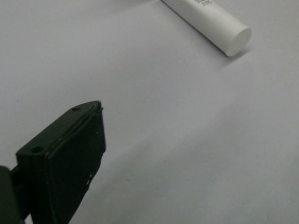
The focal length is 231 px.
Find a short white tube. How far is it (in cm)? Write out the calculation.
Position in the image: (204, 13)
Opposite edges: (191, 26), (212, 1)
Size in pixels = sqrt((212 - 191)^2 + (26 - 1)^2) = 33 px
Actual size ≈ 2.4 cm
Distance = focal length * actual size / size in pixels = 231 * 2.4 / 33 = 16.8 cm
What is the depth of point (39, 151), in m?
0.061
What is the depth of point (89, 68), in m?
0.155
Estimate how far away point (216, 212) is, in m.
0.111
